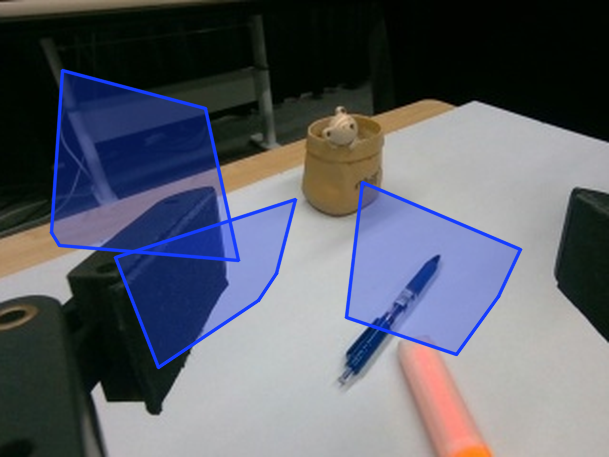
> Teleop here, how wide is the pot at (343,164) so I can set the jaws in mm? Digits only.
76
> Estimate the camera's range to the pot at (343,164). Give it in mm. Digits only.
390
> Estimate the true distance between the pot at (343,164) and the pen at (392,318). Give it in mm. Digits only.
159
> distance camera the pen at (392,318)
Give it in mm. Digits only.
302
